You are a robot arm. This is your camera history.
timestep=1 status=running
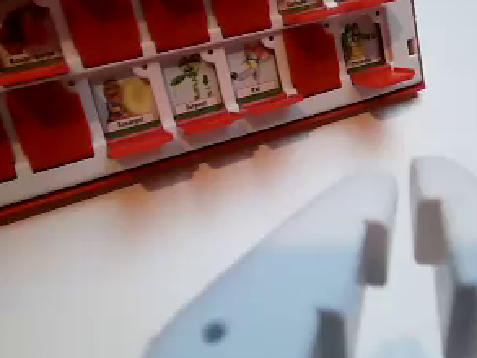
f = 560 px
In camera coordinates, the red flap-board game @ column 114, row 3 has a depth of twenty-six centimetres.
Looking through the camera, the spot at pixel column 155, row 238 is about twenty-eight centimetres away.
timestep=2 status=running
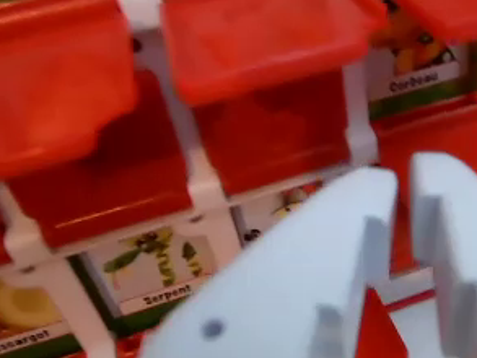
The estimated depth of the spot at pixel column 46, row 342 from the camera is fourteen centimetres.
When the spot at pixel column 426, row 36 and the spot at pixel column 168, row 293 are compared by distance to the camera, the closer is the spot at pixel column 426, row 36.
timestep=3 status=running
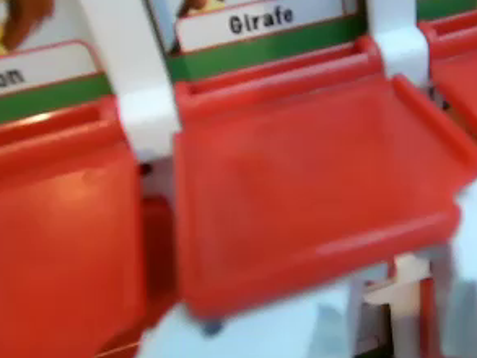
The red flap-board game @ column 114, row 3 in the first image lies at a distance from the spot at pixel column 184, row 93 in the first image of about five centimetres.
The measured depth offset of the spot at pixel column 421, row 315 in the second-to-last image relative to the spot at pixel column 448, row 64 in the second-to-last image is four centimetres.
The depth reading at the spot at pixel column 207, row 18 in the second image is eight centimetres.
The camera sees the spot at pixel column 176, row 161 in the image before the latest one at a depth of ten centimetres.
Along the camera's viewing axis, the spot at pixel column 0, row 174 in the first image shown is twenty-seven centimetres out.
